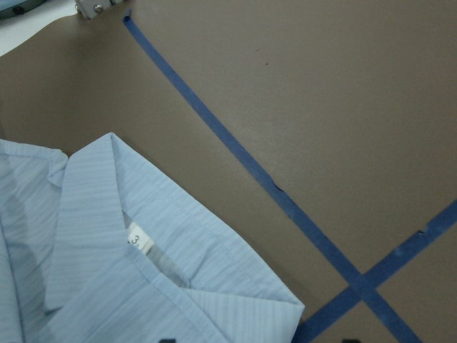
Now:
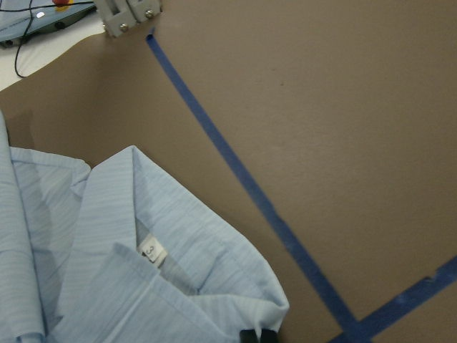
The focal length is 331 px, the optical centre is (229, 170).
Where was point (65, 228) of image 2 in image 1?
[44, 219]
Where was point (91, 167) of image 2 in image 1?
[68, 156]
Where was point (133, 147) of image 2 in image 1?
[111, 135]
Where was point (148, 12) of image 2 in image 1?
out of view
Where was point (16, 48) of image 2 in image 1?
out of view
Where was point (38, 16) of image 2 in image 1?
out of view
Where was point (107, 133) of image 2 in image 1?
[82, 122]
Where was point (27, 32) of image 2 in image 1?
out of view
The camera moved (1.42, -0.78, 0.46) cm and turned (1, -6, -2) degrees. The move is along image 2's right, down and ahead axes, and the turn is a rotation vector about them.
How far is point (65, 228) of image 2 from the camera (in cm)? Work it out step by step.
In image 1: (44, 219)
Lens distortion: small
Without the rotation = (44, 219) rotated by (-1, 6, 2) degrees = (85, 217)
Shift in x = 85 - 65 = 20 px
Pixels from centre = 85 - 229 = -144 px
Depth = (focal length * move right - pixels from centre * move ahead) / shift = (331 * 1.42 - (-144) * 0.46) / 20 = (470.02 - (-66.24)) / 20 = 536.26 / 20 = 26.8 cm
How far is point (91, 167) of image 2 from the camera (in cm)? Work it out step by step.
In image 1: (68, 156)
Lens distortion: small
Without the rotation = (68, 156) rotated by (-1, 6, 2) degrees = (109, 157)
Shift in x = 109 - 91 = 18 px
Pixels from centre = 109 - 229 = -120 px
Depth = (focal length * move right - pixels from centre * move ahead) / shift = (331 * 1.42 - (-120) * 0.46) / 18 = (470.02 - (-55.2)) / 18 = 525.22 / 18 = 29.2 cm
